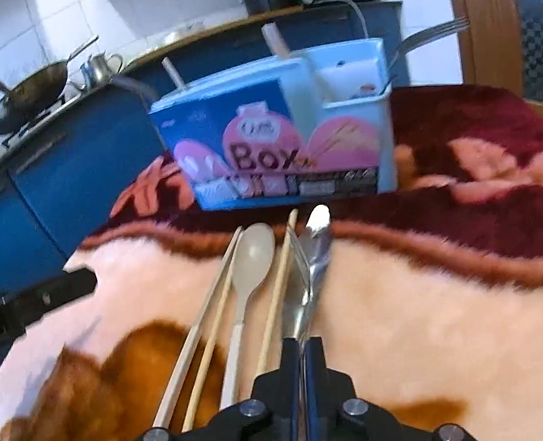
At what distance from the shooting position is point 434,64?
122.1cm

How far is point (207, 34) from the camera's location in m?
0.73

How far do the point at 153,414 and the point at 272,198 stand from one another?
0.607 feet

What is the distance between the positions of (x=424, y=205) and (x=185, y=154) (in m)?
0.19

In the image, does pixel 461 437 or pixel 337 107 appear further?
pixel 337 107

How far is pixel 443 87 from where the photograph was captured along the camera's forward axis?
41.0cm

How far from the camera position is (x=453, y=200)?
0.19m

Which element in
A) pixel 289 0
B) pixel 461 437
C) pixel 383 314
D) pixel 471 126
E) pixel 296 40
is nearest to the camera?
pixel 461 437

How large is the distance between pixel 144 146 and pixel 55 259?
1.197ft

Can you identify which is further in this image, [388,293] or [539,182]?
[539,182]

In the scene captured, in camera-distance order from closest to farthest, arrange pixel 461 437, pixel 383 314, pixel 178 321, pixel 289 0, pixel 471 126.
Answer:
pixel 461 437 → pixel 383 314 → pixel 178 321 → pixel 471 126 → pixel 289 0

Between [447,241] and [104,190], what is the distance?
75.7 centimetres

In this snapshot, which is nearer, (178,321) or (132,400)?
(132,400)

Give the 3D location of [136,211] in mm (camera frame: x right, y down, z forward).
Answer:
(-185, -17, 401)

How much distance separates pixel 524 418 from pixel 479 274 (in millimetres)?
82

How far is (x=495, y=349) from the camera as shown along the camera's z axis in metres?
0.10

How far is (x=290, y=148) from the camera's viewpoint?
8.56 inches

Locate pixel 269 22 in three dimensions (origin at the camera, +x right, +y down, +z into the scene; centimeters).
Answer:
(-2.0, -62.5, 83.7)

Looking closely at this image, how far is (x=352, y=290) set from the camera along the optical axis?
0.16 m

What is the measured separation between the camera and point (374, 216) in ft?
0.67

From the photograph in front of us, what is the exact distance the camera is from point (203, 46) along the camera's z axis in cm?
74.6

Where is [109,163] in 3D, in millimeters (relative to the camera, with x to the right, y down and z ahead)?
(-402, -153, 693)

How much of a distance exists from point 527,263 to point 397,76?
1444mm
